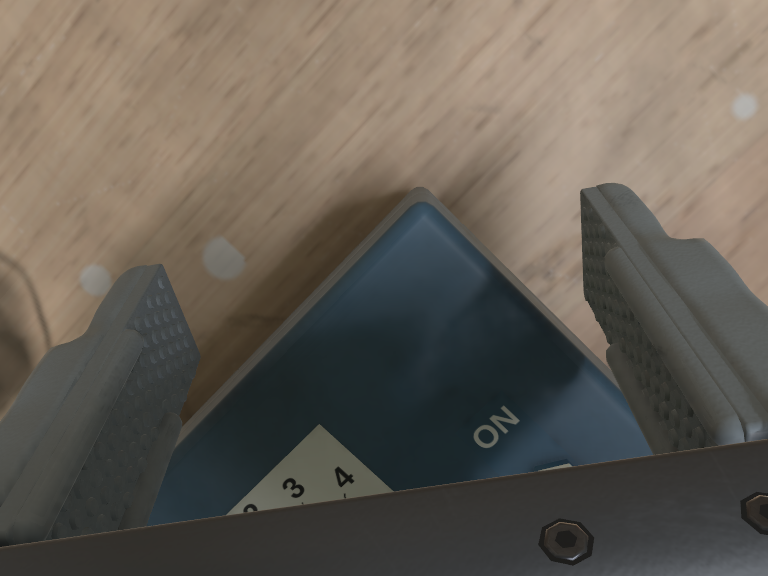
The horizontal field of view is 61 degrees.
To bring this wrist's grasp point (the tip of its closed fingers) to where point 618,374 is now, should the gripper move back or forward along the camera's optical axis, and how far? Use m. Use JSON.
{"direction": "back", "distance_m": 0.029}

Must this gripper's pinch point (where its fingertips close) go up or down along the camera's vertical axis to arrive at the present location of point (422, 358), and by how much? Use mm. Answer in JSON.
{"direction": "down", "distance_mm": 19}

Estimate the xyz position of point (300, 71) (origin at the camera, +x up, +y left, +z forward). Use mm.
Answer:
(71, 27, 213)

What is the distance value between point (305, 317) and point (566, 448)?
0.072 meters

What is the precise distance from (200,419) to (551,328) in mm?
94

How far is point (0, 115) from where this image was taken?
220 mm

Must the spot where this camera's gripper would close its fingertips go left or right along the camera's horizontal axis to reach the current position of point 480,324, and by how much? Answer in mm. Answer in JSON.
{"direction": "right", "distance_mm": 25}

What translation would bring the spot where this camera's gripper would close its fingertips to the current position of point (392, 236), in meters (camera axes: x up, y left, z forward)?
(0.010, -0.004, -0.001)

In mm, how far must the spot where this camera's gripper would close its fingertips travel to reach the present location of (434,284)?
14

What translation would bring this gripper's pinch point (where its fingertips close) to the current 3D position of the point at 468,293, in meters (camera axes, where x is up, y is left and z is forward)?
(-0.004, -0.022, 0.001)

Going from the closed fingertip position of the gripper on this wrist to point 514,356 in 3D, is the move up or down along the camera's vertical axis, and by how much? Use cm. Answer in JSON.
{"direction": "down", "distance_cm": 1.9}

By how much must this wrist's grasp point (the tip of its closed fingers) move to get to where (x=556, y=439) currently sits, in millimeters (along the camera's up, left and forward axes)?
(-40, -44, 7)

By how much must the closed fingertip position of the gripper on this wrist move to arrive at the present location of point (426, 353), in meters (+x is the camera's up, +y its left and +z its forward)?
(-0.018, -0.012, 0.004)

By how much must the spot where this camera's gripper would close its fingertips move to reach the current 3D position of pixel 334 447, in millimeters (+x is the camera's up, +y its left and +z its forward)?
(-42, 11, 10)

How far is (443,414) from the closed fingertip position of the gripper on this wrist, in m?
0.038

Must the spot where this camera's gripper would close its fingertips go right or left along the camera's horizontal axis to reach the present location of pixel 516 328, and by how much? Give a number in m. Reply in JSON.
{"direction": "right", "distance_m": 0.033}

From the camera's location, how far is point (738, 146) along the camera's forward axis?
211 mm

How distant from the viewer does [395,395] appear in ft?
0.526

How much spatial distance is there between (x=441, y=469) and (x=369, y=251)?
0.058 m

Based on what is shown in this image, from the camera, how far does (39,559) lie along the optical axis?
68 mm
